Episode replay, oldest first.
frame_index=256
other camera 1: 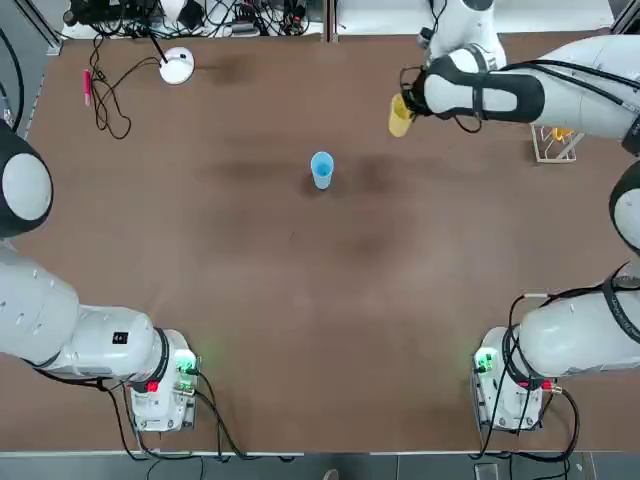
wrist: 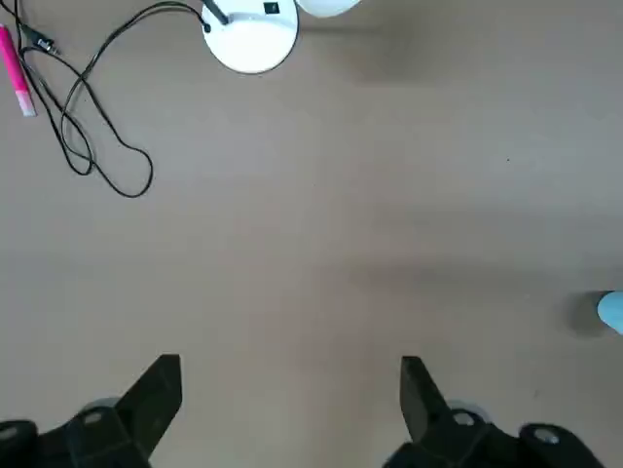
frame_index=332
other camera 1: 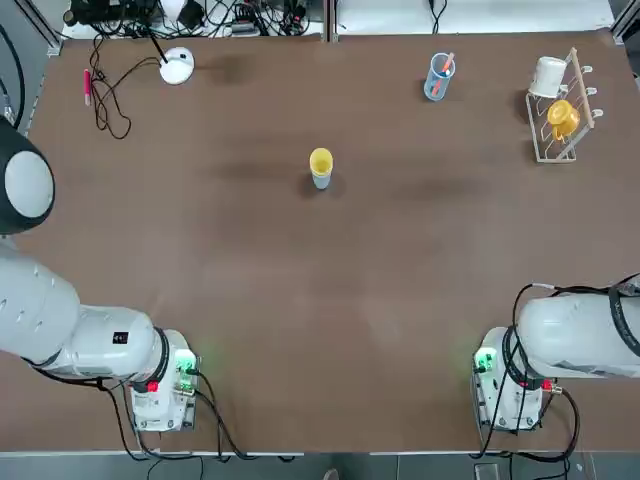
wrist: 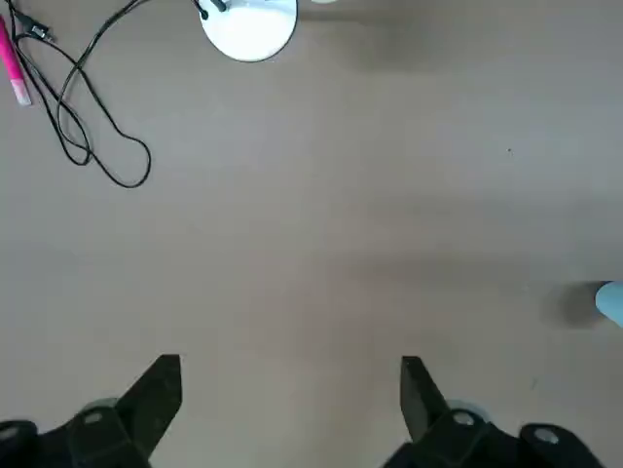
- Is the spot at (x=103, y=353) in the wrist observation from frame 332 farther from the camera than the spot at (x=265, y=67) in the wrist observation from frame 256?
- yes
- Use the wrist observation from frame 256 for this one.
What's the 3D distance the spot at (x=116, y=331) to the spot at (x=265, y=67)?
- 49.4 cm
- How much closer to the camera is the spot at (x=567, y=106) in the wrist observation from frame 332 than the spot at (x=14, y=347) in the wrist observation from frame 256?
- 8.5 cm
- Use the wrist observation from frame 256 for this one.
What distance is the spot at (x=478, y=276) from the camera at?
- 60.7 cm
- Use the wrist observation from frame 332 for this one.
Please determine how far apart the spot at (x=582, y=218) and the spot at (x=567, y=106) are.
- 17.4 cm
